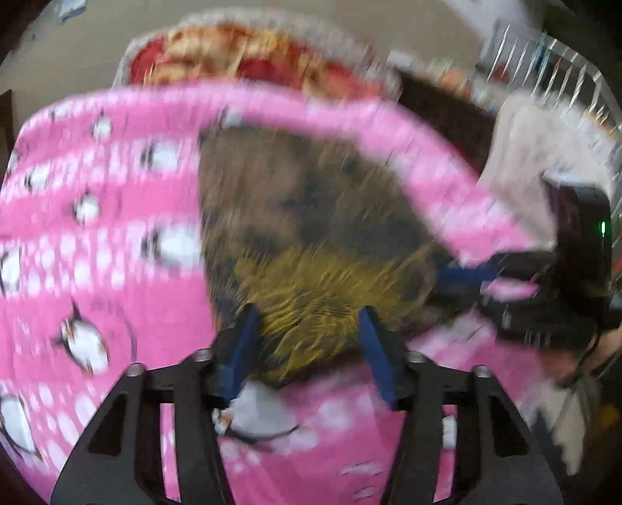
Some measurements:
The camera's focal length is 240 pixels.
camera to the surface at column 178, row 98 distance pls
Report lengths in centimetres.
23.7cm.
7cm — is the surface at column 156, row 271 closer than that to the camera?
no
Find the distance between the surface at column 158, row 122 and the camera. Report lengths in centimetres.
That's 22.0cm.
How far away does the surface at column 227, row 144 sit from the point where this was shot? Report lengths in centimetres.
It's 23.4cm away.
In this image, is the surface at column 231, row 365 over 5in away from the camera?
no
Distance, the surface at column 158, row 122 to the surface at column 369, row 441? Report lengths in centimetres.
Estimated: 37.4cm.
